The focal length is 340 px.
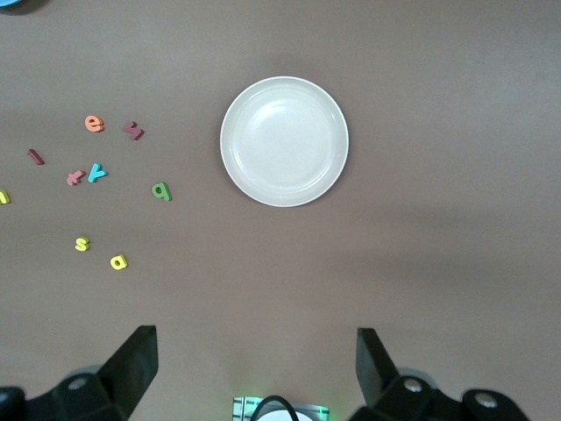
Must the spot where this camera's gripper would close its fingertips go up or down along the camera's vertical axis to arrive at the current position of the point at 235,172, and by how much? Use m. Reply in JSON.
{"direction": "up", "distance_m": 0.123}

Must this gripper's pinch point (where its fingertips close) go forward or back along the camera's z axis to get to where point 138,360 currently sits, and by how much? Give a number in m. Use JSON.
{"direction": "back", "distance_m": 0.035}

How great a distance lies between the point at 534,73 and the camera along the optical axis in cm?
50.0

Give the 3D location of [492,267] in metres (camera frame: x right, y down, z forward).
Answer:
(0.362, 0.097, 0.581)

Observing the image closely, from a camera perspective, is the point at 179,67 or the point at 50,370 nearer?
the point at 179,67

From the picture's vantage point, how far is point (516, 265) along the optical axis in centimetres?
57.8

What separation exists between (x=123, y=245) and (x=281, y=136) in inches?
13.72

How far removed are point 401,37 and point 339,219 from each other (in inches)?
11.56

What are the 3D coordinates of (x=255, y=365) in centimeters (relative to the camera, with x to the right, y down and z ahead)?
(-5.3, 30.2, 66.5)

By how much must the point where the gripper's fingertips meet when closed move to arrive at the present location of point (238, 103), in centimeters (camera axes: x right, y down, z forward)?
(-5.6, -22.5, 35.2)

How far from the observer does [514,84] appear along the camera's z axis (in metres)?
0.506

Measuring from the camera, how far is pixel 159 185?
22.62 inches

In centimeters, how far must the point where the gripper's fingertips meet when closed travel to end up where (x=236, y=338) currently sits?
52.6

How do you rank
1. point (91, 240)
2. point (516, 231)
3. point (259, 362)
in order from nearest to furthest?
1. point (516, 231)
2. point (91, 240)
3. point (259, 362)

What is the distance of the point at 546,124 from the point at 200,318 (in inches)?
26.36

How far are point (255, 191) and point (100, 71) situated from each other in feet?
1.025

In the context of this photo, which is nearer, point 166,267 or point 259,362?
point 166,267

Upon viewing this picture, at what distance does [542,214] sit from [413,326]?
287 millimetres

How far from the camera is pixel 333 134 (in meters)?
0.529

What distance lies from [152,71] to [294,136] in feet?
0.808

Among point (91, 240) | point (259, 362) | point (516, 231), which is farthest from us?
point (259, 362)

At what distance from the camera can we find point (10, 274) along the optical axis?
0.645 metres

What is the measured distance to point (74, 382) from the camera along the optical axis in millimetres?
105

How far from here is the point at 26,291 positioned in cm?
65.4

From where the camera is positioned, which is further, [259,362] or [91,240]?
[259,362]

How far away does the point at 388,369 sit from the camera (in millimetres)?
115

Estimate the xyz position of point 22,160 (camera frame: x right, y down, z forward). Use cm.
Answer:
(-45.2, -9.0, 58.3)
